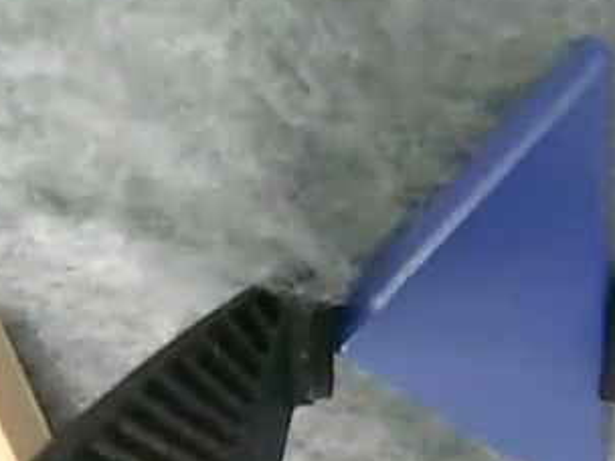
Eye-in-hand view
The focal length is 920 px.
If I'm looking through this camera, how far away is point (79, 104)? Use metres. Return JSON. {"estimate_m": 0.112}
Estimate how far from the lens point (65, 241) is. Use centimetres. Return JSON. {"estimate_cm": 12.2}
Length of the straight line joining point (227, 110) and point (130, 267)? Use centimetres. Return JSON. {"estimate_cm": 2.7}
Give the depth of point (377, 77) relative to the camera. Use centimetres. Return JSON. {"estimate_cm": 10.5}
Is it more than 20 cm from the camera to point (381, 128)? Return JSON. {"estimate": false}
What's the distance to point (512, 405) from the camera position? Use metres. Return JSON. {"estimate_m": 0.118}
